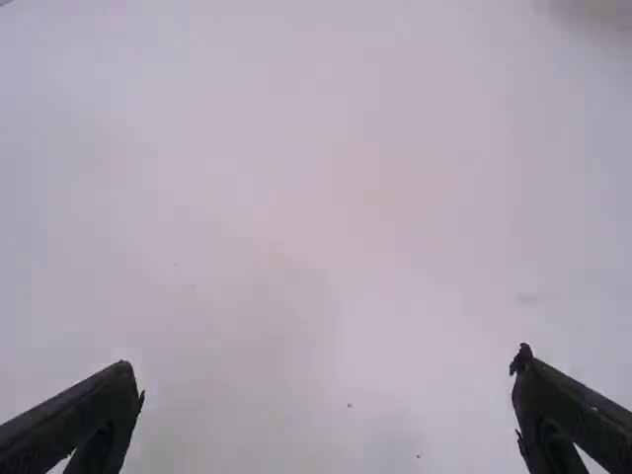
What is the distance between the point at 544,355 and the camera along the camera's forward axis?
16.8 cm

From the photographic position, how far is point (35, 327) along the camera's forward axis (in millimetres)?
162

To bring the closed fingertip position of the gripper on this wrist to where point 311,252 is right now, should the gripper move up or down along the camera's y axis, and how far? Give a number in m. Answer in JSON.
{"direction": "up", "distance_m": 0.029}

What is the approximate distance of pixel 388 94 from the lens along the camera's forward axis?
24.2cm

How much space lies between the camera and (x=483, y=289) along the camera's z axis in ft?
0.595

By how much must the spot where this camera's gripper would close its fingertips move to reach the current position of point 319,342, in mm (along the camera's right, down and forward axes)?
(-3, 9, 71)

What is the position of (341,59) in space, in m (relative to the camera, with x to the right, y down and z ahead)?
(0.011, -0.121, 0.256)

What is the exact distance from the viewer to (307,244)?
188mm

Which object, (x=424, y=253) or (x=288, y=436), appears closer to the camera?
(x=288, y=436)

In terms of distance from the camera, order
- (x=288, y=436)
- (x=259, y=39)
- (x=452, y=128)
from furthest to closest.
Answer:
(x=259, y=39) > (x=452, y=128) > (x=288, y=436)

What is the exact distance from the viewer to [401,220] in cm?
19.8

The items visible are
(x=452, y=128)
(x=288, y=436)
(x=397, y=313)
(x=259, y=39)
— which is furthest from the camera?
(x=259, y=39)

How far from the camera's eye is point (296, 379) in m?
0.158

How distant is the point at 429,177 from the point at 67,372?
19.3cm

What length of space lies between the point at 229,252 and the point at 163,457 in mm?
87

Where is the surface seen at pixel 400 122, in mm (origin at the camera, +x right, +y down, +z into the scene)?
(45, -71, 231)

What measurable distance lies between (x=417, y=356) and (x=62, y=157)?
0.207 meters

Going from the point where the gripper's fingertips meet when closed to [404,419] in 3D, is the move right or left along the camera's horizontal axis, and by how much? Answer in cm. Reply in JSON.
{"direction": "right", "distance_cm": 3.1}

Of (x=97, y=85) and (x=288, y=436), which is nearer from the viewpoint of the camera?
(x=288, y=436)

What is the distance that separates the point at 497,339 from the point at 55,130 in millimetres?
254

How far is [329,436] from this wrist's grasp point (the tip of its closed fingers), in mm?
68

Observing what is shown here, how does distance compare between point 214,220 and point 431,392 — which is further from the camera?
point 214,220

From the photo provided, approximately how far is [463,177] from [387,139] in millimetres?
48

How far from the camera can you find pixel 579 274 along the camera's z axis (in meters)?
0.188

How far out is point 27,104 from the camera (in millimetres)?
222

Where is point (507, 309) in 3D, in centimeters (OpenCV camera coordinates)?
(8.4, 3.2, 17.7)

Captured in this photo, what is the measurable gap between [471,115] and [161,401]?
227 millimetres
